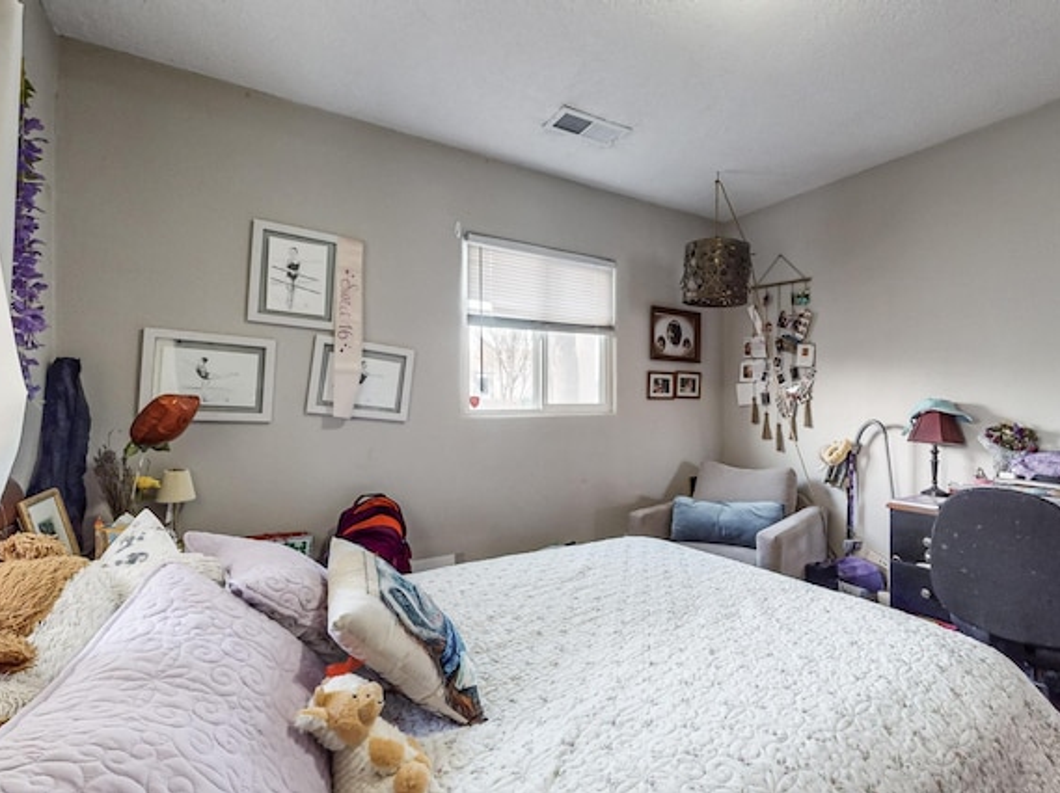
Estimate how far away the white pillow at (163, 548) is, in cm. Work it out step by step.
Edges: (128, 516), (219, 583)
Real size ≈ 26.0 cm
Apparent size = √((219 - 128)² + (583 - 516)²) = 113 px
Focal length ≈ 530 px
Depth = focal length × real size / apparent size = 530 × 26.0 / 113 = 121.9 cm
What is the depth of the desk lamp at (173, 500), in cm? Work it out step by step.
Edges: (188, 469), (170, 531)
Real size ≈ 24.4 cm
Apparent size = √((188 - 170)² + (531 - 469)²) = 65 px
Depth = focal length × real size / apparent size = 530 × 24.4 / 65 = 199.0 cm
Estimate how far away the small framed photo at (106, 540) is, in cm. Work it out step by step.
Edges: (125, 524), (95, 558)
Real size ≈ 15.2 cm
Apparent size = √((125 - 95)² + (558 - 524)²) = 45 px
Depth = focal length × real size / apparent size = 530 × 15.2 / 45 = 179.0 cm
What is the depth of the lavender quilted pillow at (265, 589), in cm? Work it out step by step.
Edges: (182, 535), (344, 657)
Real size ≈ 42.5 cm
Apparent size = √((344 - 182)² + (657 - 535)²) = 203 px
Depth = focal length × real size / apparent size = 530 × 42.5 / 203 = 111.0 cm
